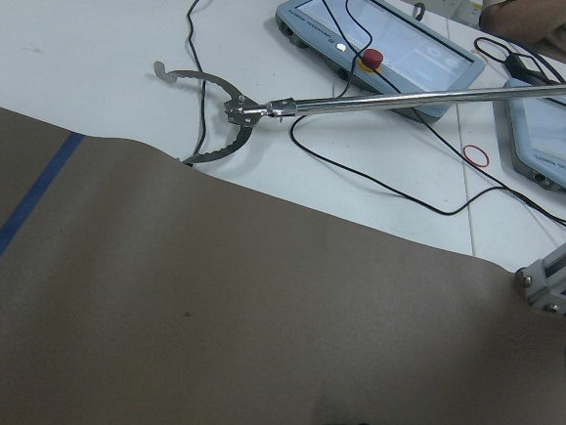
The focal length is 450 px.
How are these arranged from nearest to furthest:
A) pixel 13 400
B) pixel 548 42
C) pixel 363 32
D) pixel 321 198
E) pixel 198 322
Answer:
pixel 13 400
pixel 198 322
pixel 321 198
pixel 363 32
pixel 548 42

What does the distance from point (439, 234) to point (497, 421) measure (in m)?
0.273

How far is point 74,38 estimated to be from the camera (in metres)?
0.568

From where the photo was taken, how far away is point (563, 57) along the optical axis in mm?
1100

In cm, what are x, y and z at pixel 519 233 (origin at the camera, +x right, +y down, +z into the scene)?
(30.1, 2.6, 58.0)

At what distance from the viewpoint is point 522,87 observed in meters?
0.664

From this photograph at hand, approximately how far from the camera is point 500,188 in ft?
2.049

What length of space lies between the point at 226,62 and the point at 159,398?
0.487 metres

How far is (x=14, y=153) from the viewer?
315 millimetres

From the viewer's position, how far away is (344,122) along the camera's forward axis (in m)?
0.617

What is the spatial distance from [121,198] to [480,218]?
1.462ft

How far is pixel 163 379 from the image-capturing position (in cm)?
25.3

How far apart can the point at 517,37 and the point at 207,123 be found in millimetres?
925

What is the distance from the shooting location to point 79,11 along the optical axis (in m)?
0.603

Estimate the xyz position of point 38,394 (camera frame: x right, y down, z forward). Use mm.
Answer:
(-127, 94, 232)

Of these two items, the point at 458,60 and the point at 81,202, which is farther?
the point at 458,60

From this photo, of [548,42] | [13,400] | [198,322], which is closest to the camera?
[13,400]

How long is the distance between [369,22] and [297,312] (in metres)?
0.593

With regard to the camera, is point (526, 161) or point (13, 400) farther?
point (526, 161)

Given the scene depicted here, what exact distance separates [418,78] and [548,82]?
30.2 cm

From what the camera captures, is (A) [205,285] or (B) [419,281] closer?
(A) [205,285]

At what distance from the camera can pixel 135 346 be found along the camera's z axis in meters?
0.260

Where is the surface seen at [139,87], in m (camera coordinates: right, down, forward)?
(-0.173, -0.150, 0.547)
